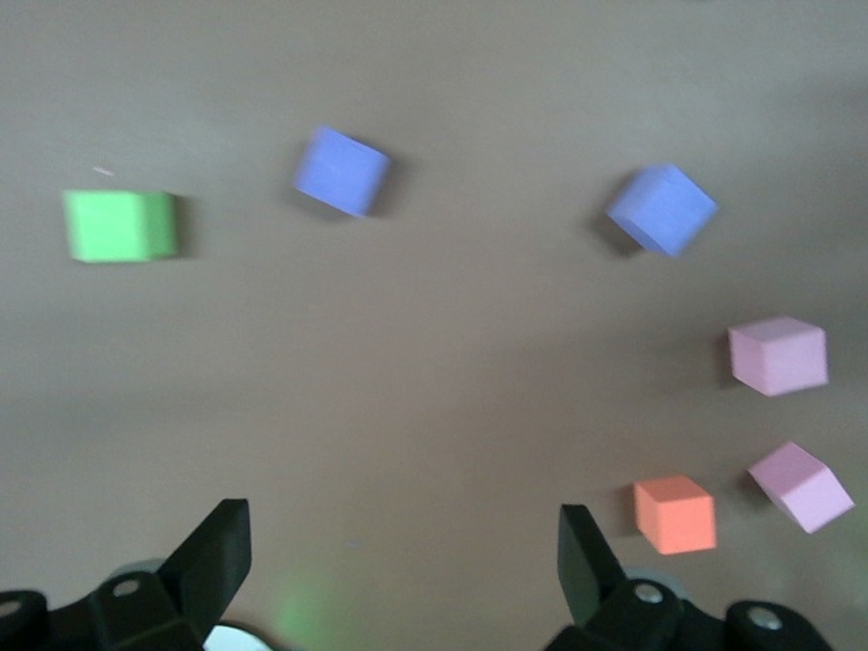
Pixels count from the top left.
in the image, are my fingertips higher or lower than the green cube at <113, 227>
lower

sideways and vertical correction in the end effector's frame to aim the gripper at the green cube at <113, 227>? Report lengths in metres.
0.286 left, 0.129 up

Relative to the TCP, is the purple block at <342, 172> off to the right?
nope

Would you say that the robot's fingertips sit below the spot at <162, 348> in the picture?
yep

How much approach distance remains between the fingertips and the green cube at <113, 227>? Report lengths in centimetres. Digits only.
32.2

